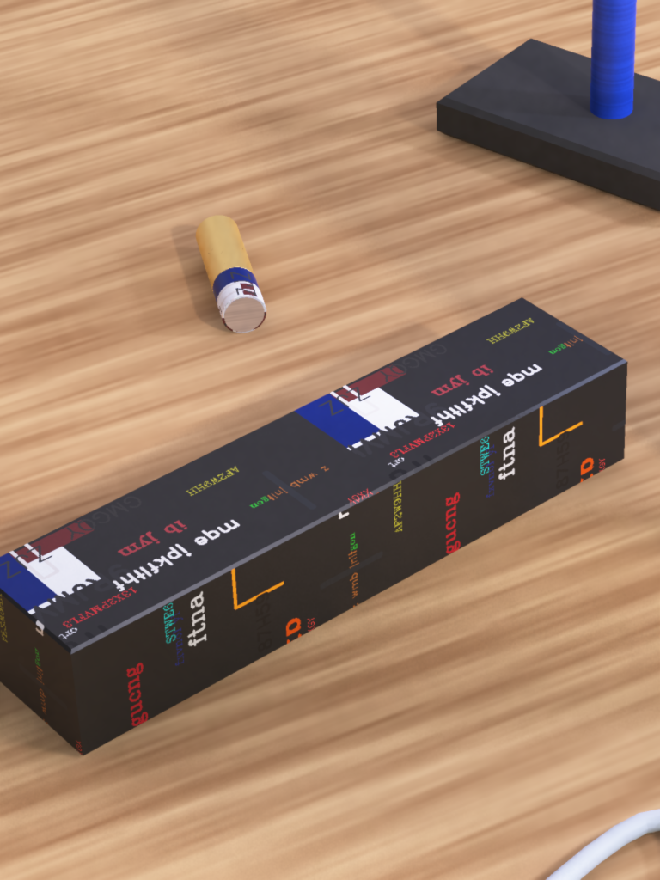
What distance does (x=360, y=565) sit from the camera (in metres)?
0.752

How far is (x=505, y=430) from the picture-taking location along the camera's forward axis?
767 mm

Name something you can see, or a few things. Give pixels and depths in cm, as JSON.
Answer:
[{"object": "box", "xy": [302, 520], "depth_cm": 73.3}]

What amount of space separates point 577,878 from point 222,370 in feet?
0.801

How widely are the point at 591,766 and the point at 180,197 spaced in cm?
31.0

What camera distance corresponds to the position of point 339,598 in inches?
29.64

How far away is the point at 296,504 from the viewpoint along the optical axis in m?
0.739

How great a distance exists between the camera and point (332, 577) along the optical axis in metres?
0.747

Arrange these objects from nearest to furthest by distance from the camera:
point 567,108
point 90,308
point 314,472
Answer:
point 314,472 < point 90,308 < point 567,108

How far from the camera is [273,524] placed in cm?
73.2

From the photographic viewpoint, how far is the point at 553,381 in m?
0.781

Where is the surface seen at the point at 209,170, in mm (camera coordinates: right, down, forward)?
(-42, -93, 953)

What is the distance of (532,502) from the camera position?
31.10 inches

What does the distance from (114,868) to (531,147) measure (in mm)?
353

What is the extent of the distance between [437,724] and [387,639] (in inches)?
1.45

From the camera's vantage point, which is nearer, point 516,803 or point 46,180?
point 516,803

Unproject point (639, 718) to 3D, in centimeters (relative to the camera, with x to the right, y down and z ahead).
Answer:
(8.1, 7.3, 72.0)

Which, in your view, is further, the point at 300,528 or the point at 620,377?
the point at 620,377
